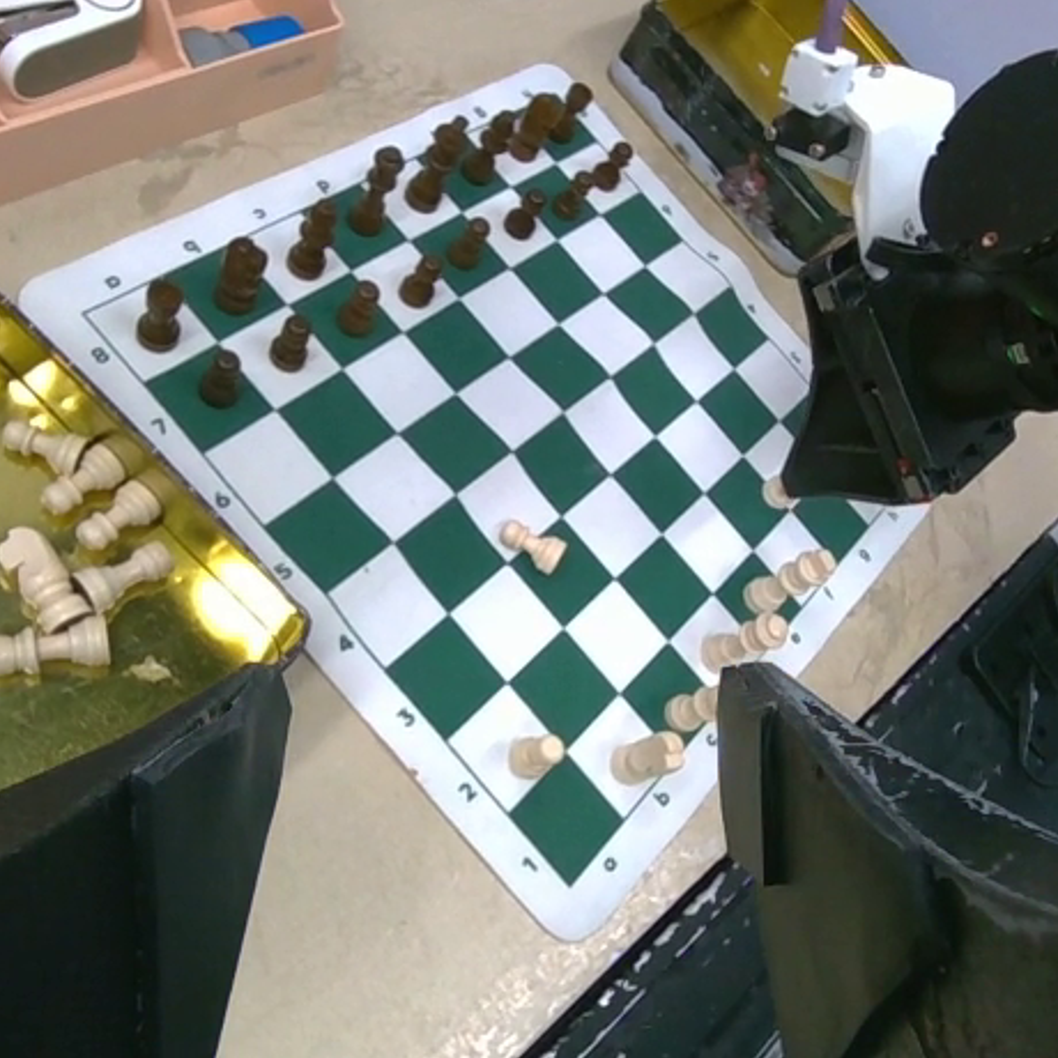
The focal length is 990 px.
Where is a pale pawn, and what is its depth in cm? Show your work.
Pixel: (109, 583)
Edges: (85, 594), (169, 552)
Span in the image = sqrt((169 - 85)^2 + (594 - 552)^2) = 94 px
True span: about 3.0 cm
Depth = focal length * true span / span in the image = 990 * 3.0 / 94 = 31.6 cm
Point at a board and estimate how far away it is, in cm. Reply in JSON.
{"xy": [569, 403], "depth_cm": 47.2}
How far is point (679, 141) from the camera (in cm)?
57.7
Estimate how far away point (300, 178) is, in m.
0.46
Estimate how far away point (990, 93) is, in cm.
25.7
